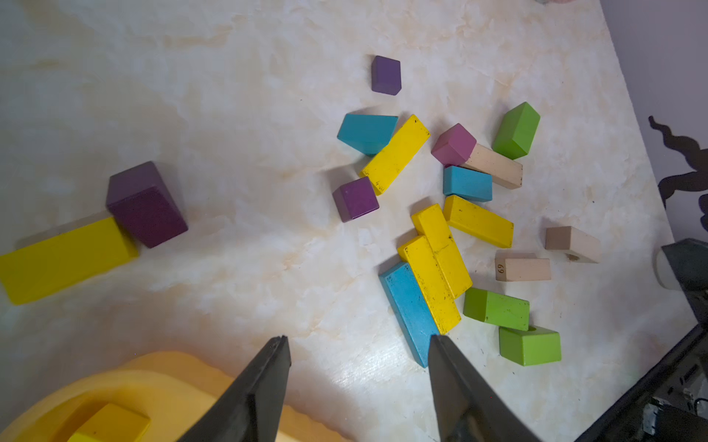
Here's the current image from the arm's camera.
Need depth of the point at (102, 399) from the camera. (in cm) Return JSON.
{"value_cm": 16.0}
Has the point at (631, 392) got more than 25 centimetres of space between it and the camera? Return JSON.
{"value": true}
Which is at less depth: the point at (563, 154) or the tray near (154, 379)? Return JSON.
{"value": "tray near (154, 379)"}
what is distance of the dark purple block near (147, 206) to the camera
(in cm) Return JSON.
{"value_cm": 16.8}
What's the distance to the outlying yellow bar near (66, 260) from the camera position in cm? Return JSON.
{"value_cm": 15.7}
